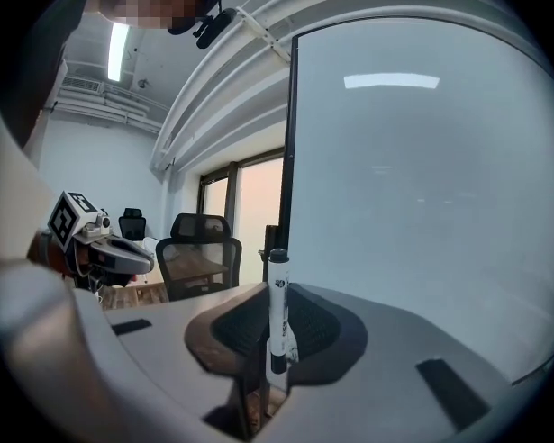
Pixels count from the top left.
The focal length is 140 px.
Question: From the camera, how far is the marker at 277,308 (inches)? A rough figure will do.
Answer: 4 in

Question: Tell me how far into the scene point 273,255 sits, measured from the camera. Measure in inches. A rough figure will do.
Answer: 4 in

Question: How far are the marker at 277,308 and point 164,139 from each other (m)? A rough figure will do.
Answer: 2.03 m

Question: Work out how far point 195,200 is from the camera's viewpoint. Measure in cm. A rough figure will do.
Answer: 204 cm

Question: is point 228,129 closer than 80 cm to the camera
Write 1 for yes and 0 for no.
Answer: 0

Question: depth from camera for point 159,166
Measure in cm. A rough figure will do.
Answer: 199 cm

